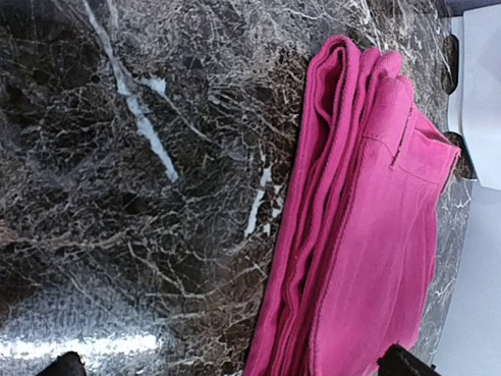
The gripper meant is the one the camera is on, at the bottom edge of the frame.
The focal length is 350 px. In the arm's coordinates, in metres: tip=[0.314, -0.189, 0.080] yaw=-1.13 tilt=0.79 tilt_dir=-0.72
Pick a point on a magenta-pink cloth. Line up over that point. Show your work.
Magenta-pink cloth: pixel (352, 270)
Going straight down, the gripper lands at: (128, 300)
Error right in the image ≈ 0.125 m
Error up in the image ≈ -0.011 m, ignoring height (the point only appears above the landing spot because of the viewpoint)
Image right, in the arm's axes = (cos(yaw), sin(yaw)) = (cos(-1.13), sin(-1.13)) = (0.427, -0.904)
Image up, in the arm's axes = (-sin(yaw), cos(yaw)) = (0.904, 0.427)
Move = error right × image right + error up × image up = 0.125 × (0.427, -0.904) + (-0.011) × (0.904, 0.427) = (0.043, -0.118) m
Target = tip + move = (0.314, -0.189) + (0.043, -0.118) = (0.357, -0.307) m
Distance to move = √(0.043² + (-0.118)²) = 0.126 m
Lined up to begin with (within 0.02 m)? 0.126 ≥ 0.02, so no
